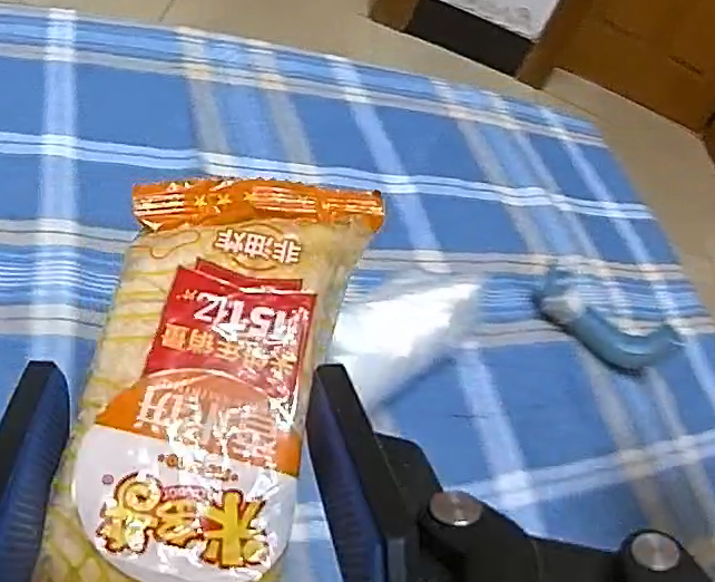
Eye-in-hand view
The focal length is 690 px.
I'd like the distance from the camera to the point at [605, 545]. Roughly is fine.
I'd say 9 in.
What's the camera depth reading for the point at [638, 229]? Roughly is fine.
Somewhere near 15 in.
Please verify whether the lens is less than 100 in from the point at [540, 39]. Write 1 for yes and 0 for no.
1
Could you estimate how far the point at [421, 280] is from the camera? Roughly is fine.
9 in from the camera.
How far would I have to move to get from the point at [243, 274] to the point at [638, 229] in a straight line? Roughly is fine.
They're about 13 in apart.
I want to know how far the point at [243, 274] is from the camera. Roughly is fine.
Approximately 5 in.
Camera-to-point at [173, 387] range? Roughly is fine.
I'd estimate 4 in.
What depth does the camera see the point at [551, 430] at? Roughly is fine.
Depth: 10 in.
